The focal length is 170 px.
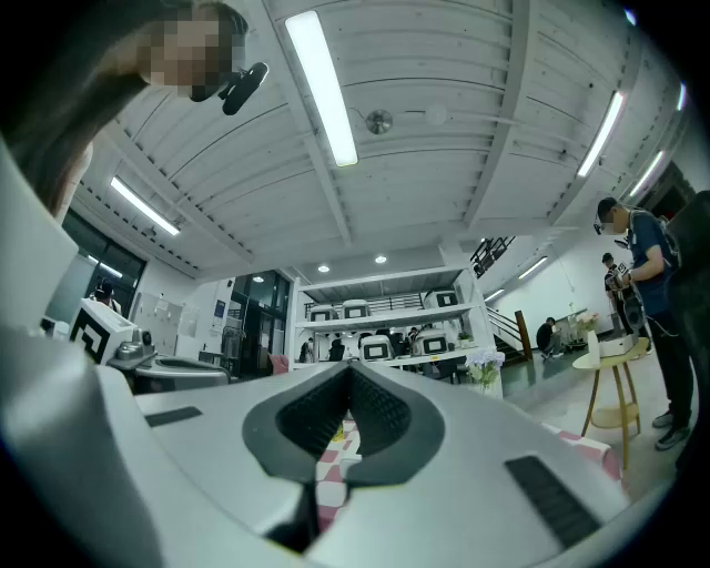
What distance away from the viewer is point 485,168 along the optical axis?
148.4 centimetres

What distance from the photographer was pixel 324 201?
203.8 cm

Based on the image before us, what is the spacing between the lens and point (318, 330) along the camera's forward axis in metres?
1.976

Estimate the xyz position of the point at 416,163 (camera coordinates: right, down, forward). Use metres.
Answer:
(0.705, -1.297, 1.592)

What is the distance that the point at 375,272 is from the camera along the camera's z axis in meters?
4.645

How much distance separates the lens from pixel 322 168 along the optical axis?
4.655 ft

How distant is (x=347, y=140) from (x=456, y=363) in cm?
269.4

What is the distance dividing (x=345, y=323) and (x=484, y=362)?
127.3cm

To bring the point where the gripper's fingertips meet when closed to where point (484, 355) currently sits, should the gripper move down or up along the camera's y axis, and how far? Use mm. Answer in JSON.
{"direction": "down", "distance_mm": 221}

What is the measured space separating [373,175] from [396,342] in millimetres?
2503

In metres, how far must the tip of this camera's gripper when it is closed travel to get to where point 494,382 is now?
0.694

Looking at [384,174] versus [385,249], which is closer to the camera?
[384,174]

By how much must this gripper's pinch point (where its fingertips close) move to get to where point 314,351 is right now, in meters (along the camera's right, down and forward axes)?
(-0.510, 0.897, 1.992)

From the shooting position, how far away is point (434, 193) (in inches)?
76.83

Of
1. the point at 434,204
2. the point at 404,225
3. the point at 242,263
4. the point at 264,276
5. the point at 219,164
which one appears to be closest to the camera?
the point at 219,164

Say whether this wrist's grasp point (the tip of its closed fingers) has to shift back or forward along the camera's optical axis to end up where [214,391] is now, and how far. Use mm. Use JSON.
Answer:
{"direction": "back", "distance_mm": 55}

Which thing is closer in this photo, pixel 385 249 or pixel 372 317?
pixel 372 317

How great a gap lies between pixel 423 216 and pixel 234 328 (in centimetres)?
526.4

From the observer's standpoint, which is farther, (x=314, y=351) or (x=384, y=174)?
(x=314, y=351)

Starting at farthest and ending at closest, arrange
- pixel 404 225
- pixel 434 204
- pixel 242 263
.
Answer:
pixel 242 263
pixel 404 225
pixel 434 204

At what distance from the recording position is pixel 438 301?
1582mm

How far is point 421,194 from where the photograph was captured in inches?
78.08

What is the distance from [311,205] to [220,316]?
3822mm

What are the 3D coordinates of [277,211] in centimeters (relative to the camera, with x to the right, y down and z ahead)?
(-103.3, -93.5, 209.2)

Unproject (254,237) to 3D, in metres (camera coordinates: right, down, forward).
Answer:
(-1.632, -0.689, 2.500)

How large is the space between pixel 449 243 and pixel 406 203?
0.886m

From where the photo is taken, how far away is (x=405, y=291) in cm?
211.6
